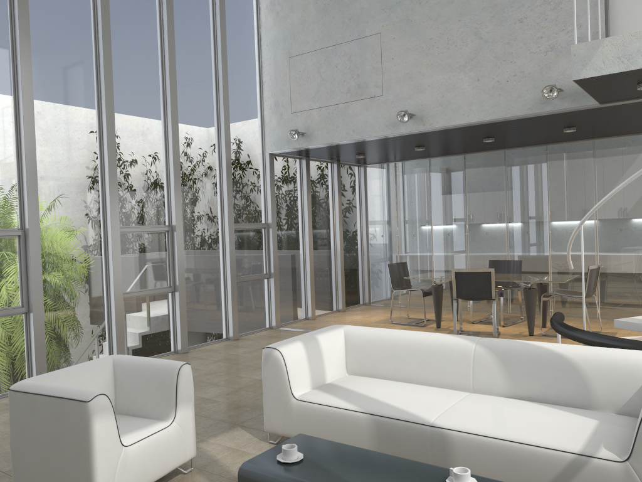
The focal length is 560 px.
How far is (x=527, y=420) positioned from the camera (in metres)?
3.15

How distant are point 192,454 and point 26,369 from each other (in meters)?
2.97

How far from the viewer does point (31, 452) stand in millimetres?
3045

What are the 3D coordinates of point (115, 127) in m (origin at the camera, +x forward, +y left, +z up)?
(6.31, 2.34, 1.29)

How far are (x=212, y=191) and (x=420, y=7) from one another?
3.59 metres

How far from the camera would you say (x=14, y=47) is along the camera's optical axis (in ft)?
18.1

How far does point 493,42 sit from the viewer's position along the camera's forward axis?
6.38m

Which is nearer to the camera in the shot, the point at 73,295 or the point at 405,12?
the point at 73,295

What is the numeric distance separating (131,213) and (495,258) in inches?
230

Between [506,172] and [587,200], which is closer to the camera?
[587,200]

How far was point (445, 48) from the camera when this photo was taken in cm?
672

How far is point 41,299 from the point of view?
5.60 meters

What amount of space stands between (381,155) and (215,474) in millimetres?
6766

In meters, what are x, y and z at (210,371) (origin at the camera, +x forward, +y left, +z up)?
(6.09, 1.21, -1.43)

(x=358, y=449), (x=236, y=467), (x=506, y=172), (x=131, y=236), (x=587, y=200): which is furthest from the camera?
(x=506, y=172)

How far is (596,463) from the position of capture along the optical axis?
8.82 feet

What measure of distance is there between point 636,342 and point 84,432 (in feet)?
11.2

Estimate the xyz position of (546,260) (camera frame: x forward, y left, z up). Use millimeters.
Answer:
(8748, -3546, -311)

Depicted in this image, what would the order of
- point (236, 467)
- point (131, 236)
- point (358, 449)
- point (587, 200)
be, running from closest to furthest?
point (358, 449) → point (236, 467) → point (131, 236) → point (587, 200)

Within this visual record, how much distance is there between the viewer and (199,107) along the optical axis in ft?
24.5

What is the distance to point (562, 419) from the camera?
3.14 m

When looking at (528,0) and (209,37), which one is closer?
(528,0)

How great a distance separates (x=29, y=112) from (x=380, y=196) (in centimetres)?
640
